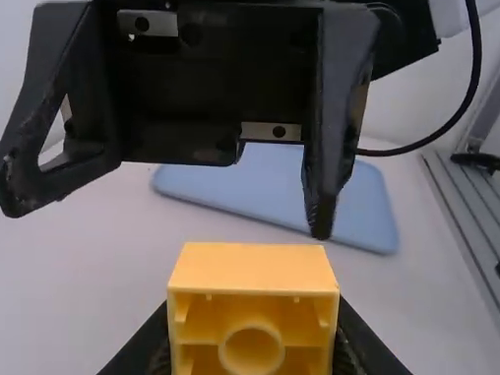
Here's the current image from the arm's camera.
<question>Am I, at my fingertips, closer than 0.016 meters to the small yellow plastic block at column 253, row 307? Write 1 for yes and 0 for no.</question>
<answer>0</answer>
